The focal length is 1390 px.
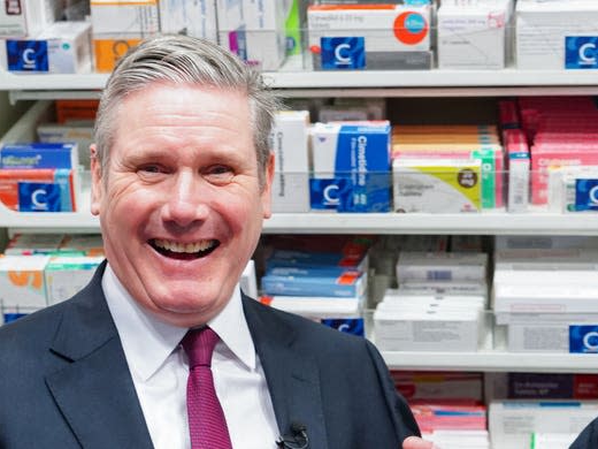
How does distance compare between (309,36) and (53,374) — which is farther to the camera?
(309,36)

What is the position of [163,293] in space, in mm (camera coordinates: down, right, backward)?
(98, -194, -2003)

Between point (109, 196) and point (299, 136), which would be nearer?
point (109, 196)

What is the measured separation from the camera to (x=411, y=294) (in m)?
3.42

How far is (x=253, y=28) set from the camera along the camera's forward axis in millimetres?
3203

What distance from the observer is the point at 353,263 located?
11.3 ft

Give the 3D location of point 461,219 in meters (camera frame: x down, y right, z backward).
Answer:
(-0.01, 0.38, -3.25)

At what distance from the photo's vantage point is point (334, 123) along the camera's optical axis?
327 cm

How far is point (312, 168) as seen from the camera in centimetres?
327

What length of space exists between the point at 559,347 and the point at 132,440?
1.58 meters

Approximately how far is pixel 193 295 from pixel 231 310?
0.15 meters

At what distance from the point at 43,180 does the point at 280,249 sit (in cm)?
62

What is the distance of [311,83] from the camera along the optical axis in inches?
127

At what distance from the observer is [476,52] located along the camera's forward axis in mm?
3170

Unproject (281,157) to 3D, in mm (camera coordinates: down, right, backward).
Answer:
(-157, -42, -3248)

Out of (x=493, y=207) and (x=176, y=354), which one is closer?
(x=176, y=354)

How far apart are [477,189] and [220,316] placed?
4.09 feet

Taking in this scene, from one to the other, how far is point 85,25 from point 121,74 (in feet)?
4.54

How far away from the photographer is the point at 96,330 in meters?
2.07

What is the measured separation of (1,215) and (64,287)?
9.2 inches

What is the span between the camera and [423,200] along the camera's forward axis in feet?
10.7
